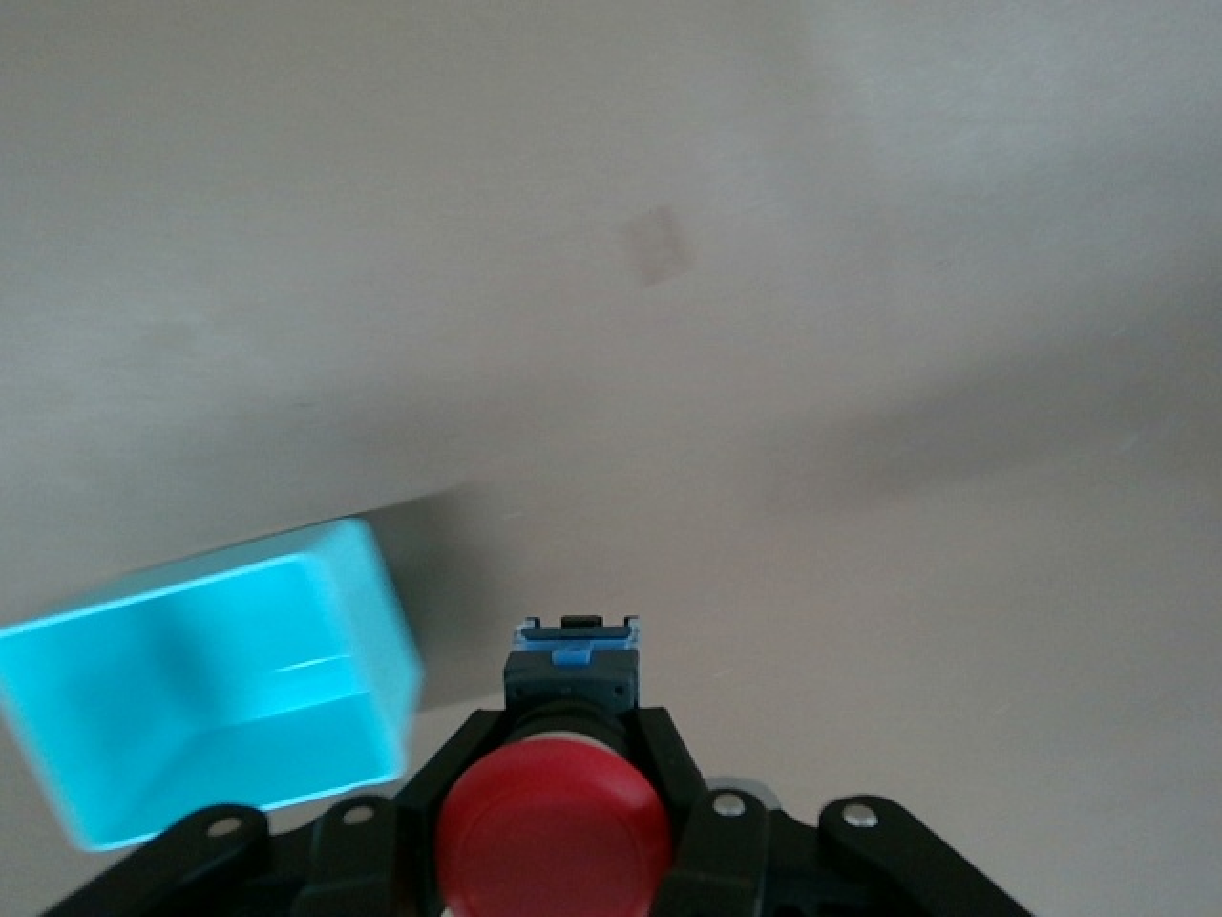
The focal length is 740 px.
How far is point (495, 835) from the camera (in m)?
0.112
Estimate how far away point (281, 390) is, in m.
0.340
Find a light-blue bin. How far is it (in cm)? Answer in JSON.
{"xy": [243, 673], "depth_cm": 37.5}
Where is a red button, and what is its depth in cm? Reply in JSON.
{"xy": [554, 830], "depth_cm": 11.2}
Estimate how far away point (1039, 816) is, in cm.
40.9
